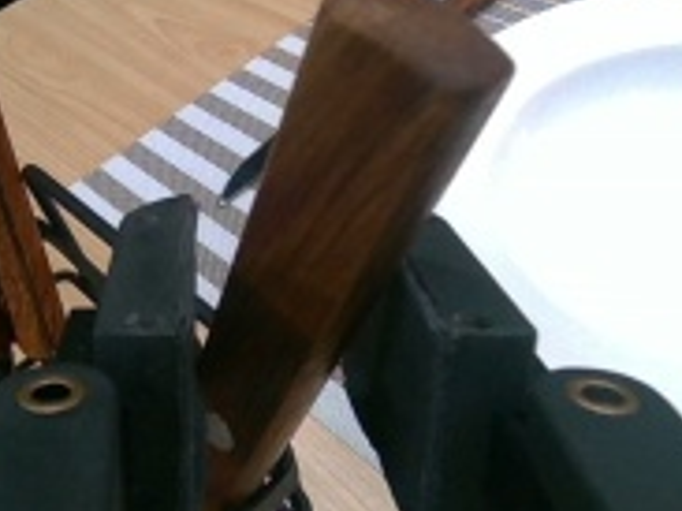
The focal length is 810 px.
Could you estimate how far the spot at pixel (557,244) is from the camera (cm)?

around 29.8cm

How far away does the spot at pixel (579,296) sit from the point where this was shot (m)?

around 0.280m

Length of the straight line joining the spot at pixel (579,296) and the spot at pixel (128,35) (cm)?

around 28.8cm

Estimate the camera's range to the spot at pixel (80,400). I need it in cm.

around 6.6cm

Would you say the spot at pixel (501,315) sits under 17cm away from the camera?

yes

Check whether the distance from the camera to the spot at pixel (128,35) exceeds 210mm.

yes

